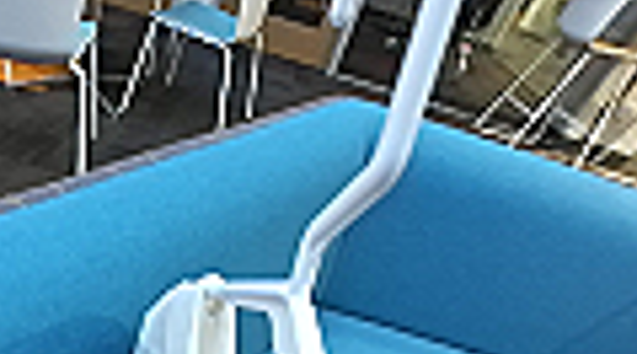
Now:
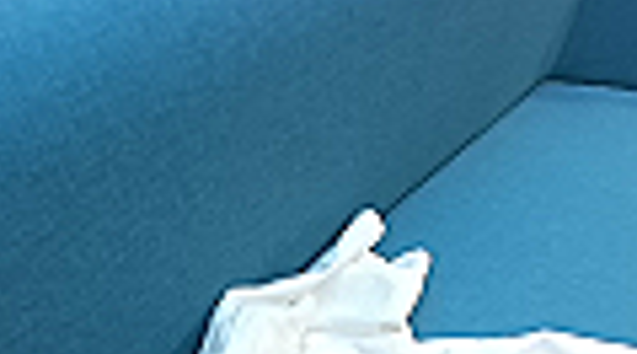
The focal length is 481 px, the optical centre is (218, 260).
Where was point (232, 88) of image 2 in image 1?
out of view
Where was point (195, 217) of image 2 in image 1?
out of view
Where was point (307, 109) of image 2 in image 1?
out of view
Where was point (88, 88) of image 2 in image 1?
out of view
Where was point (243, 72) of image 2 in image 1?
out of view
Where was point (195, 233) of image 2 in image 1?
out of view
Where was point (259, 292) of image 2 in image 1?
out of view
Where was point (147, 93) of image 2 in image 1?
out of view
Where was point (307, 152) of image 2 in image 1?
out of view
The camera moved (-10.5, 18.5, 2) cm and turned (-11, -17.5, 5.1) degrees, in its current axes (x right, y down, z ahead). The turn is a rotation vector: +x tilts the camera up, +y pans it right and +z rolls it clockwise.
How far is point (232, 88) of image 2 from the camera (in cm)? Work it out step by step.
In image 1: out of view, so can't triangulate
Estimated depth ≈ 32.5 cm
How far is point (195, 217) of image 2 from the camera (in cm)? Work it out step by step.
In image 1: out of view, so can't triangulate
Estimated depth ≈ 35.3 cm
